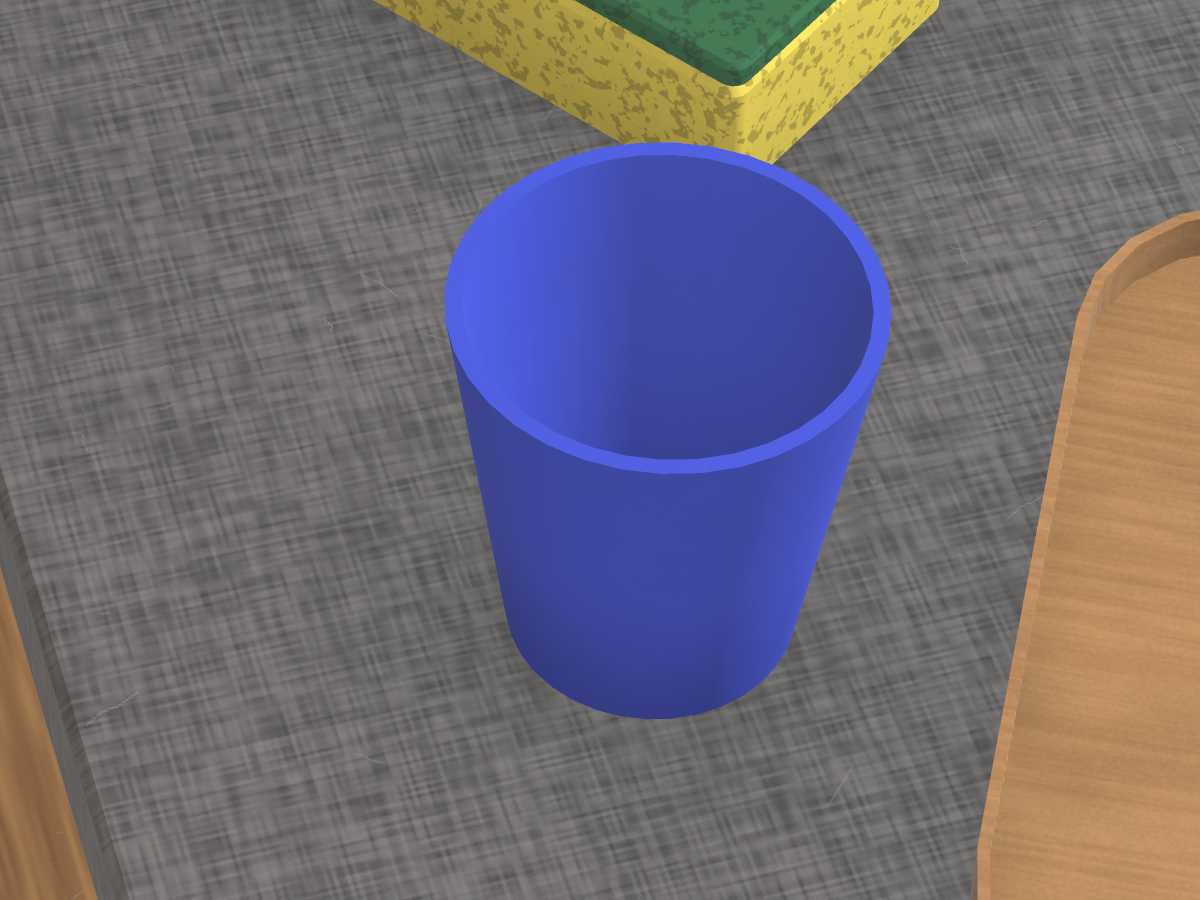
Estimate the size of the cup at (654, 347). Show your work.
Physical size ≈ 9.9 cm
Opposite edges: (545, 680), (719, 149)
Apparent size = √((719 − 545)² + (680 − 149)²) = 559 px
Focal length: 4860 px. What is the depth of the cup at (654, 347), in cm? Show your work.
Depth = focal length × physical size ÷ apparent size = 4860 × 9.9 ÷ 559 = 86.1 cm
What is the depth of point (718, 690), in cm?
84.6
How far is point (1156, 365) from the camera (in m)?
0.90
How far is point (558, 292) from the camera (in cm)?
84.1
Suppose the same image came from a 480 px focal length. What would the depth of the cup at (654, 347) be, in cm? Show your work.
Depth = focal length × physical size ÷ apparent size = 480 × 9.9 ÷ 559 = 8.5 cm
